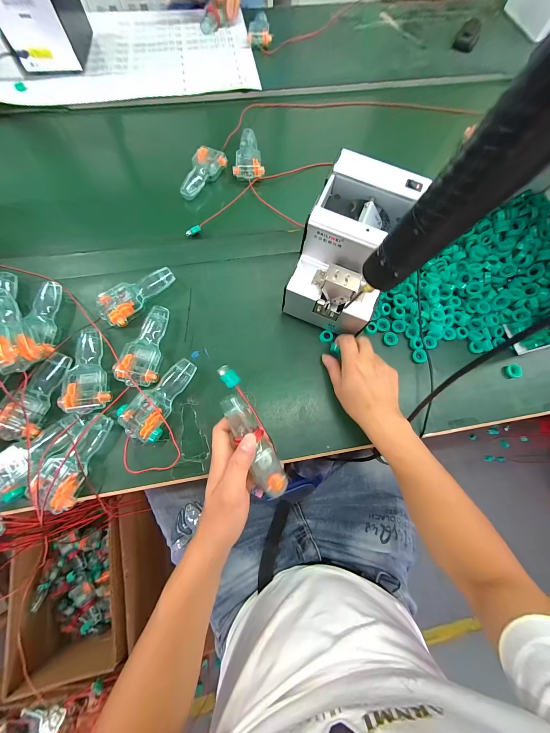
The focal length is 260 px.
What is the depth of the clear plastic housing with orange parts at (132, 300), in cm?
41.4
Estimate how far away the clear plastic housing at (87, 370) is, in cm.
37.6
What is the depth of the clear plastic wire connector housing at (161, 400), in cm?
37.2
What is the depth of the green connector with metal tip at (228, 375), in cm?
29.8
